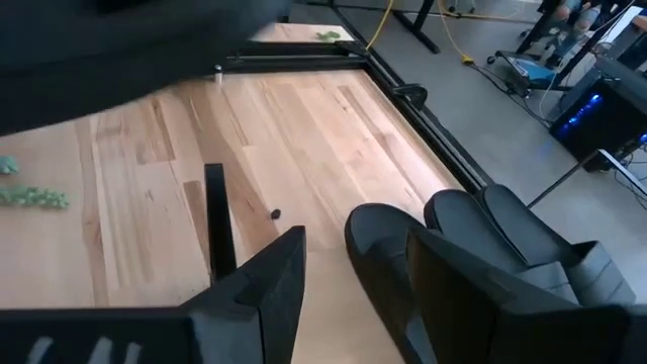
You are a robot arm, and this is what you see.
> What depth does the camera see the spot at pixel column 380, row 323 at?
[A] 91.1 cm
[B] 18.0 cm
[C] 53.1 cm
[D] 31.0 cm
D
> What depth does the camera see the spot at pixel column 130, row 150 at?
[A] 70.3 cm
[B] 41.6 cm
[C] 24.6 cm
B
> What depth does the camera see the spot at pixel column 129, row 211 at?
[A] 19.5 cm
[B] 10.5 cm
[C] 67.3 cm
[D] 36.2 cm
D
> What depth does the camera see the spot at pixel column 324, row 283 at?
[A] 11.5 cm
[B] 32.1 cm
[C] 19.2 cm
B
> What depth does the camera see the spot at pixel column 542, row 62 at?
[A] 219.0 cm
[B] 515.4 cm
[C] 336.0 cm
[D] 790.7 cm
C
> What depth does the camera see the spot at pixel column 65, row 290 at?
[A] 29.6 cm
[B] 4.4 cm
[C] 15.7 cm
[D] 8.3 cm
A
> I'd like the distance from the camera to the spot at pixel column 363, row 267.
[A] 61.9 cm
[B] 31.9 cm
B
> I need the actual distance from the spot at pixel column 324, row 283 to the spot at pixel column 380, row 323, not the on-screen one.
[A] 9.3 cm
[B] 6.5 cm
B
